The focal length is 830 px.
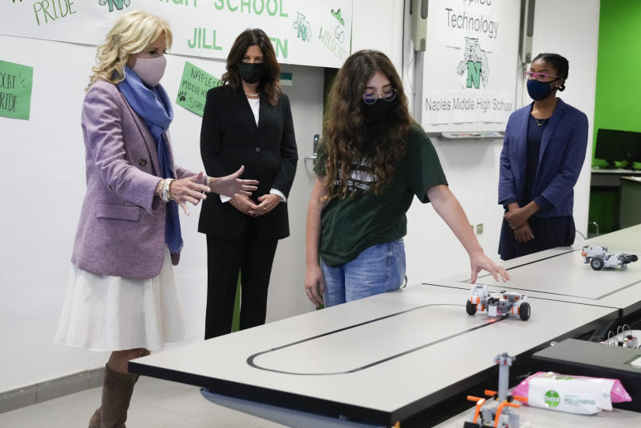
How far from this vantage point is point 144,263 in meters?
2.77

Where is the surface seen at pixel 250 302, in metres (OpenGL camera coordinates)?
(-0.32, -0.40, -3.83)

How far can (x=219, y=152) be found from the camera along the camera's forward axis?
12.4ft

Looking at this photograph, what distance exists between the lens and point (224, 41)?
439cm

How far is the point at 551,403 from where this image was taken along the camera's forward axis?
5.62ft

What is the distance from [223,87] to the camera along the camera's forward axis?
3744 millimetres

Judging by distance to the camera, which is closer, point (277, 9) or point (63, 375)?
point (63, 375)

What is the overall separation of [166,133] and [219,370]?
131 centimetres

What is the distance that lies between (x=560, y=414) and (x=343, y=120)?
4.46ft

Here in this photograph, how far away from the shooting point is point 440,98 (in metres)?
5.96

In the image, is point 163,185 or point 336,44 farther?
point 336,44

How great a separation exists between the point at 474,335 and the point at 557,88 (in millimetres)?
2026

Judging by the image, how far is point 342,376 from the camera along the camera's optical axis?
1.82 meters

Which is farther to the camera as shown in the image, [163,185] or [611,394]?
[163,185]

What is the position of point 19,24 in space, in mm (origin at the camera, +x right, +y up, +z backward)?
(-1273, 803, -3545)

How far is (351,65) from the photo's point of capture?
2780 mm

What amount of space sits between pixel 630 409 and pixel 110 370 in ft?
5.86

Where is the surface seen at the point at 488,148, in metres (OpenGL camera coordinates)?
(1.35, 0.52, -6.65)

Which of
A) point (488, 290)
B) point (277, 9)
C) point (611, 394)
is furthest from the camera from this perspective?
point (277, 9)

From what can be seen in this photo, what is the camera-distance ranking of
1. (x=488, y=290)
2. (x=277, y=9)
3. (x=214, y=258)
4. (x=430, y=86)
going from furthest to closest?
(x=430, y=86), (x=277, y=9), (x=214, y=258), (x=488, y=290)

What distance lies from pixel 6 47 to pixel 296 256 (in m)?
2.25

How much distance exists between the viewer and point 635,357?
184 centimetres

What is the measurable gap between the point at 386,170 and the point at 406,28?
3235 millimetres
